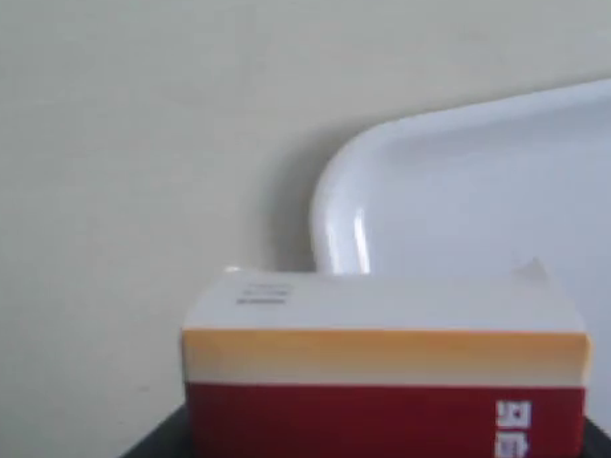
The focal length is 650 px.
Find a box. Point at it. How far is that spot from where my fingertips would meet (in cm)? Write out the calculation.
Where the fingertips would meet: pixel (390, 443), depth ≈ 12.0 cm
Box: pixel (388, 425), depth ≈ 9.1 cm
Ahead = object depth − fingertip depth = 9.1 − 12.0 = -2.9 cm
Right of the fingertips ≈ -0.1 cm
Down from the fingertips ≈ -1.0 cm
Straight-line distance = √(ahead² + right² + down²) = √((-2.9)² + (-0.1)² + (-1.0)²) = 3.1 cm
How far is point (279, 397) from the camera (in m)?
0.090
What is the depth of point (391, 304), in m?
0.099
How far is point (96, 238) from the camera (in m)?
0.202
